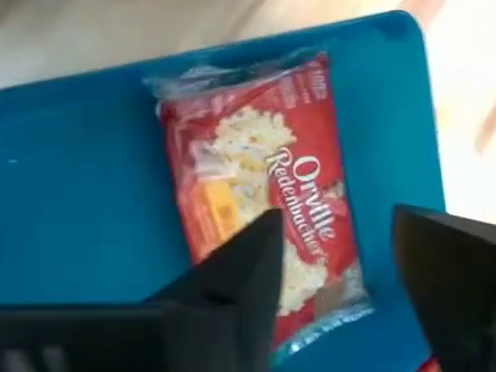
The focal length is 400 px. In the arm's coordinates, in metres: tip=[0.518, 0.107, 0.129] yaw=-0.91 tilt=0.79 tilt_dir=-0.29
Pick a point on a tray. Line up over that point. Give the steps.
Tray: at (43, 225)
Going straight down, the gripper lands at: (205, 211)
Offset right in the picture ≈ -0.057 m
Offset up in the picture ≈ -0.005 m
Picture right, in the arm's axes = (cos(yaw), sin(yaw)) = (cos(-0.91), sin(-0.91)) = (0.614, -0.790)
Picture up, in the arm's axes = (-sin(yaw), cos(yaw)) = (0.790, 0.614)
Move = offset right × picture right + offset up × picture up = -0.057 × (0.614, -0.790) + (-0.005) × (0.790, 0.614) = (-0.039, 0.042) m
New position = tip + move = (0.518, 0.107) + (-0.039, 0.042) = (0.479, 0.149) m
Length of the move = √((-0.039)² + 0.042²) = 0.057 m
Lined up already (within 0.02 m)? 0.057 ≥ 0.02, so no
